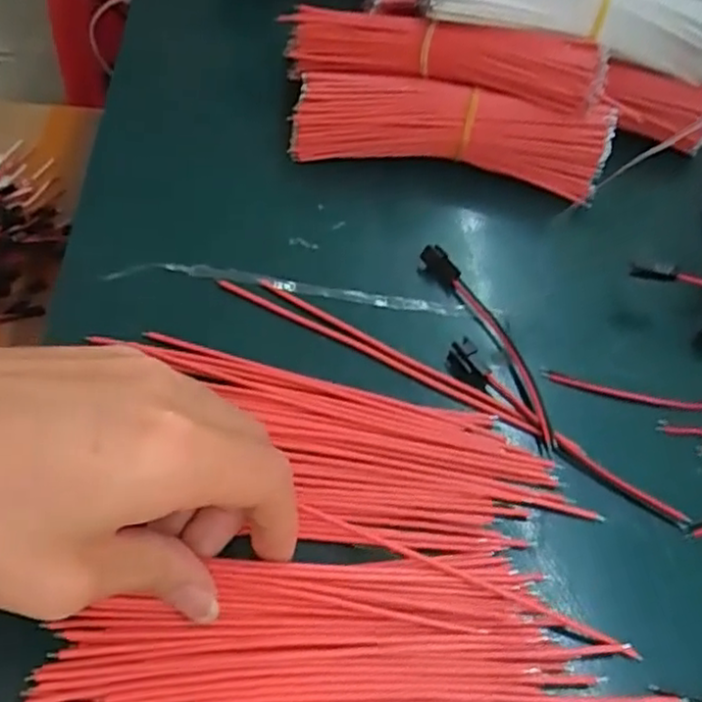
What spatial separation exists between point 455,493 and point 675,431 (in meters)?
0.09

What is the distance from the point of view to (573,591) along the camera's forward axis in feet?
0.77

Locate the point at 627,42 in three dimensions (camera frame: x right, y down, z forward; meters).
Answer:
(0.130, -0.145, 0.337)

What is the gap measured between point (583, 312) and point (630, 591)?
4.85 inches

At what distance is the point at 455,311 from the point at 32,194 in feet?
1.83

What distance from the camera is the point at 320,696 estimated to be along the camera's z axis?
20.8 centimetres

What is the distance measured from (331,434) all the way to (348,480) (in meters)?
0.02

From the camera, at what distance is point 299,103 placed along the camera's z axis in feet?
1.08

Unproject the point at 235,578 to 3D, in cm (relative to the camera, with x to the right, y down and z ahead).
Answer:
(-3.5, 7.0, 22.0)

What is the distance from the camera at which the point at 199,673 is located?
209mm

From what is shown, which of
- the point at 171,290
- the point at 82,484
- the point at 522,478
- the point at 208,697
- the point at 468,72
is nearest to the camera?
the point at 82,484

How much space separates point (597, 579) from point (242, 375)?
0.14 m

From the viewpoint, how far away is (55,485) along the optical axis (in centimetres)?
15.9

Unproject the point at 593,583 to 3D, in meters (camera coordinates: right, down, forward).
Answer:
(0.079, 0.076, 0.235)

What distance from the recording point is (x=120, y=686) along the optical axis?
0.674ft

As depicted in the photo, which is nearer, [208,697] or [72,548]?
[72,548]

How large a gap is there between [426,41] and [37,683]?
299mm

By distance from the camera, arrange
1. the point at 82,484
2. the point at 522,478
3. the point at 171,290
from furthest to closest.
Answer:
1. the point at 171,290
2. the point at 522,478
3. the point at 82,484

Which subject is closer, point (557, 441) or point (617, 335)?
point (557, 441)

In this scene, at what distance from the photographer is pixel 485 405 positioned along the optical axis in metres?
0.27

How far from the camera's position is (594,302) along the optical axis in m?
0.31

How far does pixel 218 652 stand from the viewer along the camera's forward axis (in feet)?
0.69
